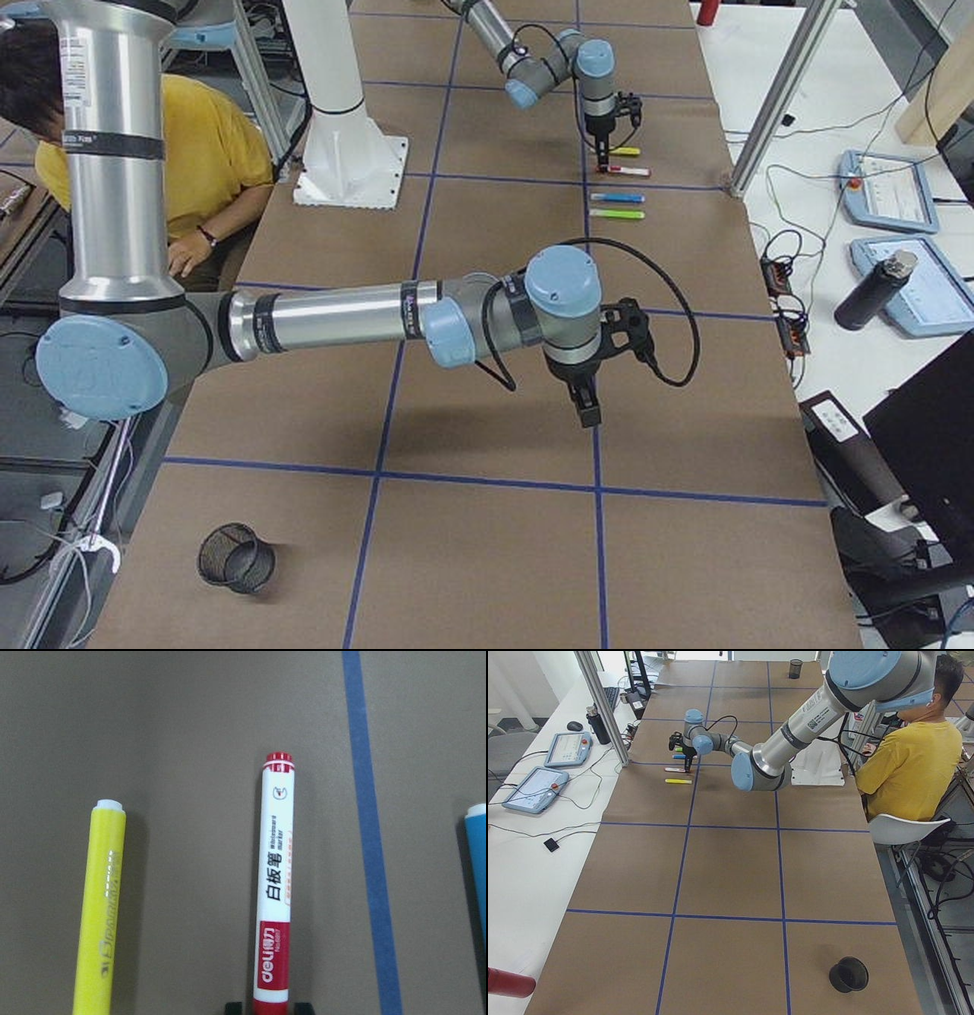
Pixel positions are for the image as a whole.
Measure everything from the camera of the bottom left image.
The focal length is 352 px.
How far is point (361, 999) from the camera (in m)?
0.161
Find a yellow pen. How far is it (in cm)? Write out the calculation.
Pixel: (103, 909)
Opposite edges: (82, 906), (118, 909)
Apparent span = √((118 - 82)² + (909 - 906)²) = 36 px
Physical span ≈ 1.5 cm
Depth = focal length × physical span / apparent span = 352 × 1.5 / 36 = 14.7 cm
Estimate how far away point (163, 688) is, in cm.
19.1
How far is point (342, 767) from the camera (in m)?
0.183
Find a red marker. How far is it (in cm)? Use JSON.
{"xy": [275, 887], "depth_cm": 15.7}
